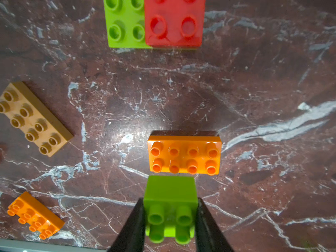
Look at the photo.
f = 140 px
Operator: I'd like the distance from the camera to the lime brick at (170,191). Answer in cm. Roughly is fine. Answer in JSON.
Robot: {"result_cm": 9}
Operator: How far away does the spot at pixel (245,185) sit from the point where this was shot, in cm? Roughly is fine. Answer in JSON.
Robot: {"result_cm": 14}
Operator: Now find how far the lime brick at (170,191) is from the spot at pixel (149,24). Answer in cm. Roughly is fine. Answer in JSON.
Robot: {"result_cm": 9}
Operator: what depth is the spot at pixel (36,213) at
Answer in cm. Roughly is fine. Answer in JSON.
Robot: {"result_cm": 18}
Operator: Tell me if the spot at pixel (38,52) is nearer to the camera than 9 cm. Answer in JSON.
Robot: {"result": false}
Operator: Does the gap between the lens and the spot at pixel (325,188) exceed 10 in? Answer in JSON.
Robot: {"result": false}
